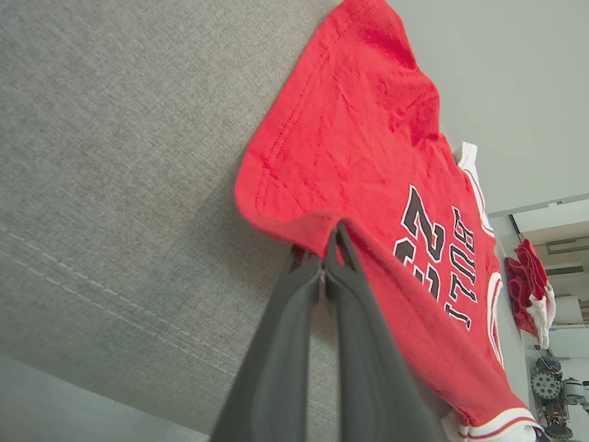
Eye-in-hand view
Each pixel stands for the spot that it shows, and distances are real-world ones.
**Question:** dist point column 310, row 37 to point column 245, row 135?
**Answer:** 10.2 cm

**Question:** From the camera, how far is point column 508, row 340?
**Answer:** 45.0 cm

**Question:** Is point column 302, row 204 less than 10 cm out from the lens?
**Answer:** no

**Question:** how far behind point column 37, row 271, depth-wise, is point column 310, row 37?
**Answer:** 8.4 cm

